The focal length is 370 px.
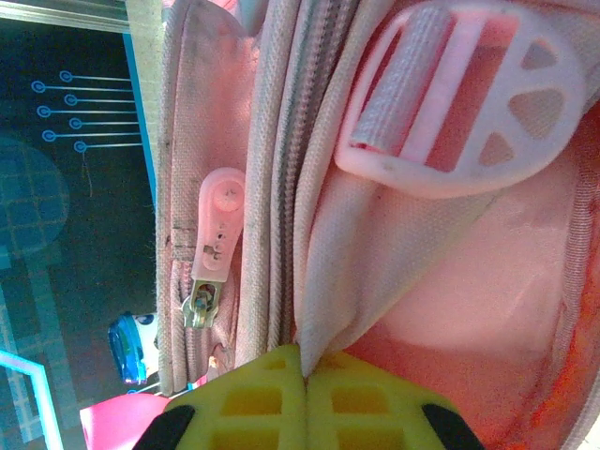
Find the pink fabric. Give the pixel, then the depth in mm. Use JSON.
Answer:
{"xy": [328, 272], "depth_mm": 77}

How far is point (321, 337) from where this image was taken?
0.077 metres

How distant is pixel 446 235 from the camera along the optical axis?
7.5 centimetres

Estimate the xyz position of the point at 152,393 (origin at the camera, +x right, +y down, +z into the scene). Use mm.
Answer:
(-217, 240, 530)

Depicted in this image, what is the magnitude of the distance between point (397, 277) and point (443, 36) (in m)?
0.048

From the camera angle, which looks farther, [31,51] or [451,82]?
[31,51]

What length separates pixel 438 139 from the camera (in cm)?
6.9

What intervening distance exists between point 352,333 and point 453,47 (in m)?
0.062

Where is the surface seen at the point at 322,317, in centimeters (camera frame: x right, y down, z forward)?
(0.4, 1.9, 7.7)

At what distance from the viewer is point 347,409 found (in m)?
0.071

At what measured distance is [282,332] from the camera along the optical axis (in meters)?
0.092

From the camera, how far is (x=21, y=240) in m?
0.547

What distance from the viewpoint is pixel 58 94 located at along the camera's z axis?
570 millimetres

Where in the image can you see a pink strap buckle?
(459, 94)

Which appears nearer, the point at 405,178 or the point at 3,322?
the point at 405,178

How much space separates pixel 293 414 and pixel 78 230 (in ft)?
2.112

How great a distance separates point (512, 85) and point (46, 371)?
27.95 inches

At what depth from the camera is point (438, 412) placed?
60 millimetres

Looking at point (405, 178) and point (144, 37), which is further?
point (144, 37)
